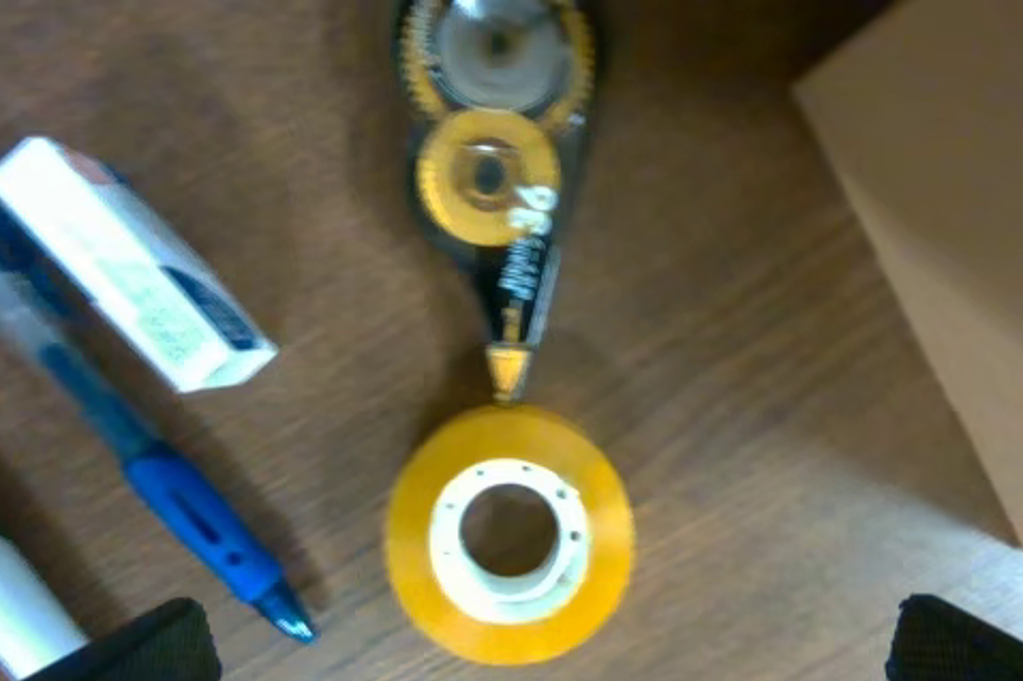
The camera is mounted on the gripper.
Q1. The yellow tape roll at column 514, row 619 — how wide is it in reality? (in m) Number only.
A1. 0.053

